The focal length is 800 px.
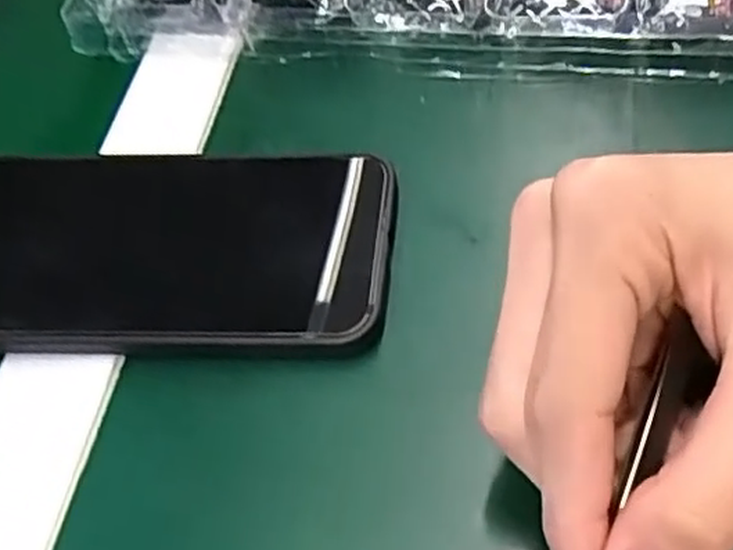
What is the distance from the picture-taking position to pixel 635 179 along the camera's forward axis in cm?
16.9

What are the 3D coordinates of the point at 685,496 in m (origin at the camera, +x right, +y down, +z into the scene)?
(0.064, 0.045, 0.153)

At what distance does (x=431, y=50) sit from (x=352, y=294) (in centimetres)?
10.7

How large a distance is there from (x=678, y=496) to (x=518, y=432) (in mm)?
38

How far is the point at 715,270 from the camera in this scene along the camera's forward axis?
0.167m

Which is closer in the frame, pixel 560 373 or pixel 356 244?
pixel 560 373

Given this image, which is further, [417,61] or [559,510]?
[417,61]

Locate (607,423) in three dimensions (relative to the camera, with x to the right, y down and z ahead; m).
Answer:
(0.051, 0.031, 0.163)

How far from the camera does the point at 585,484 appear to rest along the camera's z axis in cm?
16.6

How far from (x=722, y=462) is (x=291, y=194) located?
17.7 cm

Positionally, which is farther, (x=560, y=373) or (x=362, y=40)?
(x=362, y=40)

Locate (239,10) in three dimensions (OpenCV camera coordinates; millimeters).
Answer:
(-49, -105, 335)

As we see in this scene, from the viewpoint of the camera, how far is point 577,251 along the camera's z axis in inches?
6.77

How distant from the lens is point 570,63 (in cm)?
29.1

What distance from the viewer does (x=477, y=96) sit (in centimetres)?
32.0

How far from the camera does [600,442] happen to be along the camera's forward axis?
16.3 cm

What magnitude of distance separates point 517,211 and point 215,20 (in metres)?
0.189

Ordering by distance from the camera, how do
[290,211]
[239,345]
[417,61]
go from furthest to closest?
1. [417,61]
2. [290,211]
3. [239,345]

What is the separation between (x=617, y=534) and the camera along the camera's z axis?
0.538 feet

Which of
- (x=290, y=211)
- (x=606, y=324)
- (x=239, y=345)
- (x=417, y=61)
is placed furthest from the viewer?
(x=417, y=61)

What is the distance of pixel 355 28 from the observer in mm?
317

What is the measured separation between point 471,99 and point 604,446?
191 mm

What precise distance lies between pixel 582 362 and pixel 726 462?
0.035 metres
